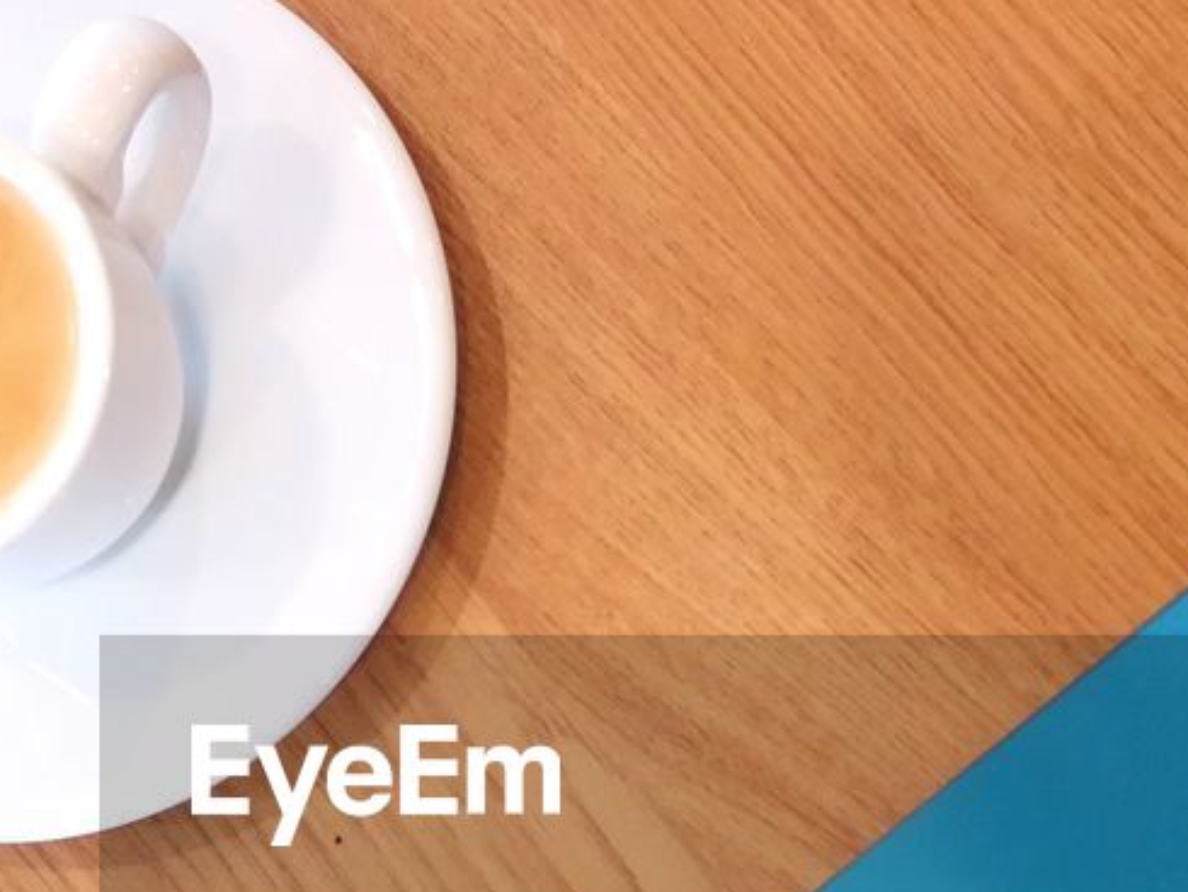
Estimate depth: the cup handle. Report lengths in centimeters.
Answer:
around 40.5 centimeters
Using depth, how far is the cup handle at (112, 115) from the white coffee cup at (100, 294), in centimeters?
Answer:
around 2.4 centimeters
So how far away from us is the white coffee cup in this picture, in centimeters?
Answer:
around 40.0 centimeters
